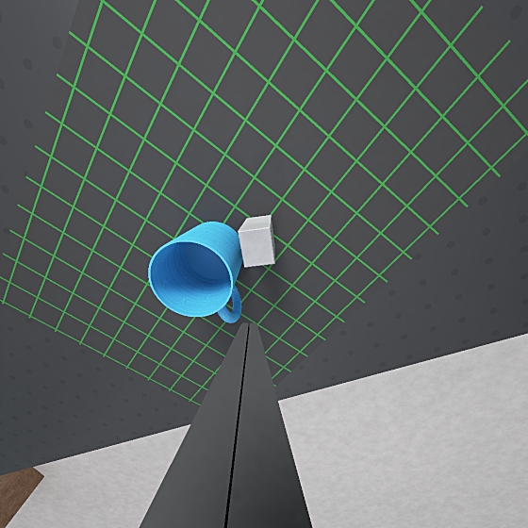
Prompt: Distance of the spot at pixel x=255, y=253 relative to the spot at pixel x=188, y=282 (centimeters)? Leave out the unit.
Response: 9.7

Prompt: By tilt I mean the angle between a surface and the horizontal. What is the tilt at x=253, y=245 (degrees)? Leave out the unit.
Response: 0

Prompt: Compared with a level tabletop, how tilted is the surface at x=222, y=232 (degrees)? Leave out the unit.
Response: 89

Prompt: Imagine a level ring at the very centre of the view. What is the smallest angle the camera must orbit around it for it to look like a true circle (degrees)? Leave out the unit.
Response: 21

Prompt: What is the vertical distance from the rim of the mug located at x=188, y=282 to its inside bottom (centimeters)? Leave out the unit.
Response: 7.7

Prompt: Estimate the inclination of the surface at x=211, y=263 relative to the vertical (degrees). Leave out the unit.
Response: 90

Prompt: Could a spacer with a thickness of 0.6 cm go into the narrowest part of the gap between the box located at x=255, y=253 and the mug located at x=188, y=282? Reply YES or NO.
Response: YES

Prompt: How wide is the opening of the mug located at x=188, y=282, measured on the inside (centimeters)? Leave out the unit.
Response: 7.0

